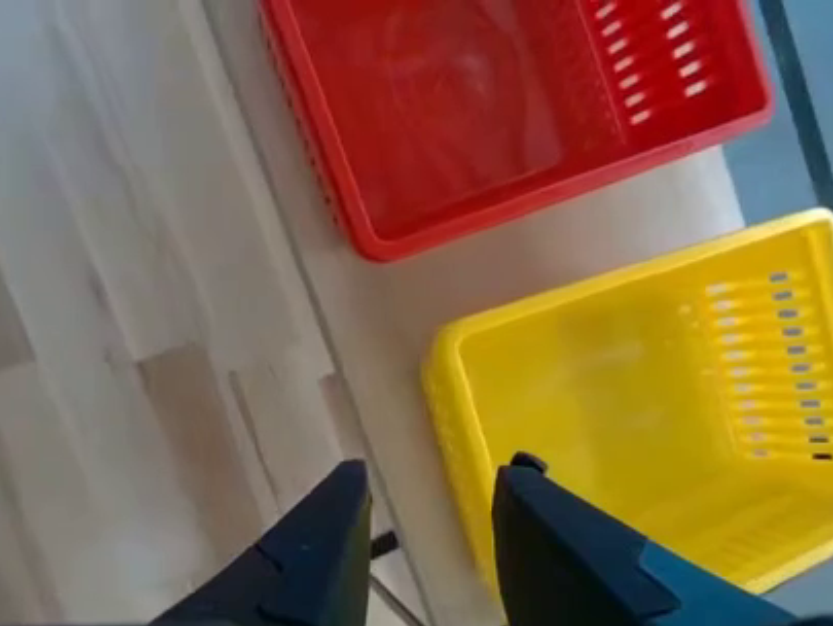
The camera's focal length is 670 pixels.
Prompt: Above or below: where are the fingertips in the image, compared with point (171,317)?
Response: below

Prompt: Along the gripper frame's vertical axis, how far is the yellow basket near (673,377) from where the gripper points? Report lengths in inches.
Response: 1.7 inches down

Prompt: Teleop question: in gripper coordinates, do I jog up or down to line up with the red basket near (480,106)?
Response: up

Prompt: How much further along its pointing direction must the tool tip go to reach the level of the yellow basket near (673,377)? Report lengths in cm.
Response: roughly 16.1 centimeters

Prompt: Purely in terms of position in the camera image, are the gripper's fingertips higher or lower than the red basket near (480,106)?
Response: lower

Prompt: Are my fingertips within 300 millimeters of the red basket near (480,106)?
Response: yes

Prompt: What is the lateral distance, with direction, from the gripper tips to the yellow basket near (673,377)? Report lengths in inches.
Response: 4.5 inches to the right

